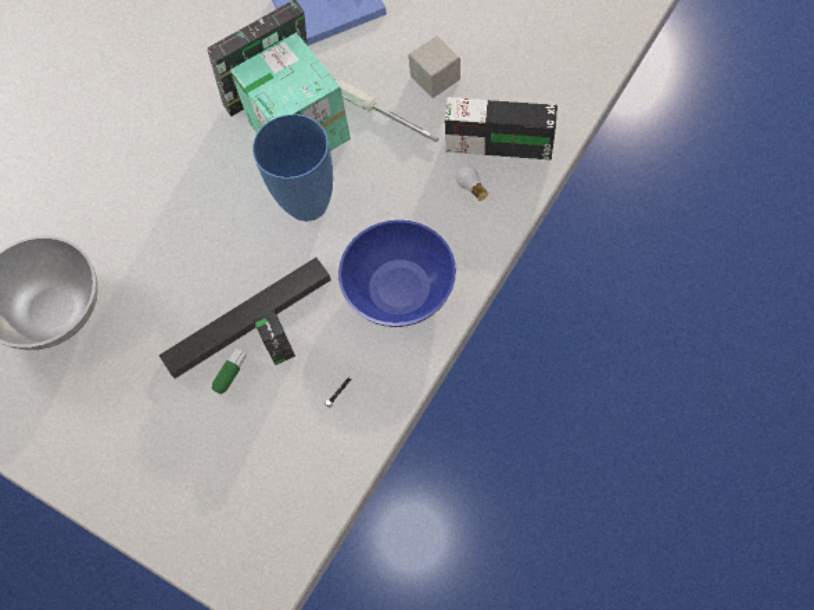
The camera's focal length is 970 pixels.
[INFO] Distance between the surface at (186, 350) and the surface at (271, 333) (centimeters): 10.5
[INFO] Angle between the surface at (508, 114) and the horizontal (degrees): 0
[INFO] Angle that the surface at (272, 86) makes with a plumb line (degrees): 90
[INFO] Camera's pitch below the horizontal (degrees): 65
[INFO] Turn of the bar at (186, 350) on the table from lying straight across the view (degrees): 34
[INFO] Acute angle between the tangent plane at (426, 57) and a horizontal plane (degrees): 1
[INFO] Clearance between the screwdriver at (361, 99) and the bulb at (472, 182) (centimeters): 4.6
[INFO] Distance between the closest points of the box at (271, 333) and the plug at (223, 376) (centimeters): 2.1
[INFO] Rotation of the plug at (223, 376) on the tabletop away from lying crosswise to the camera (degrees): 62
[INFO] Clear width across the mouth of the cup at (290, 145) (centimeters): 7.1
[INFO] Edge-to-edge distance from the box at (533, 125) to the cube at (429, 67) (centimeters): 4.6
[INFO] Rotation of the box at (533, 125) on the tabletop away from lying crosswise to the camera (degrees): 7
